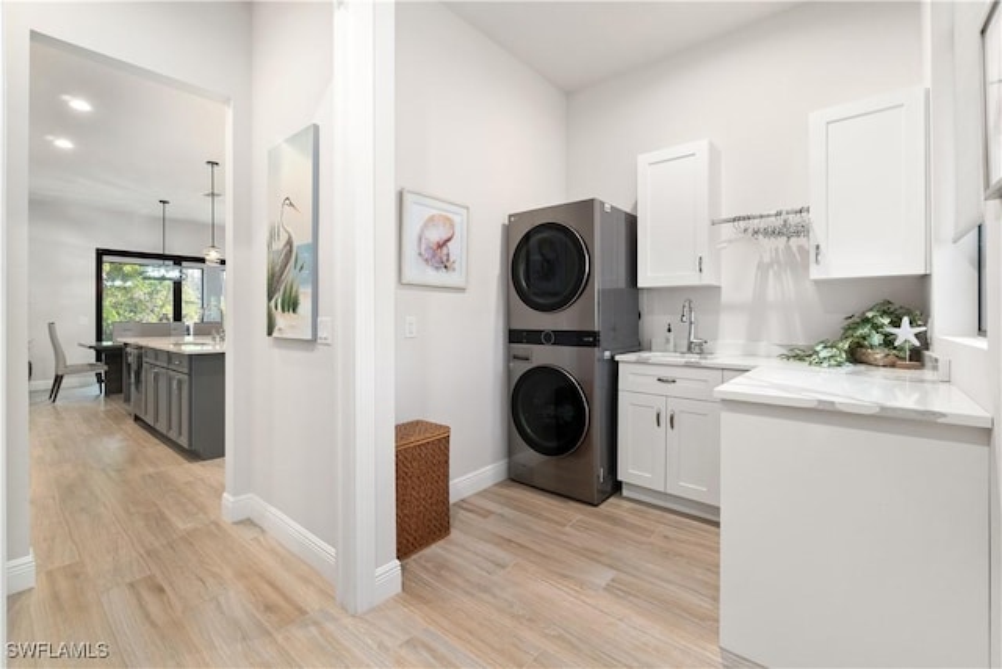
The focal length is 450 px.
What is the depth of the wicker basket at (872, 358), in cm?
209.8
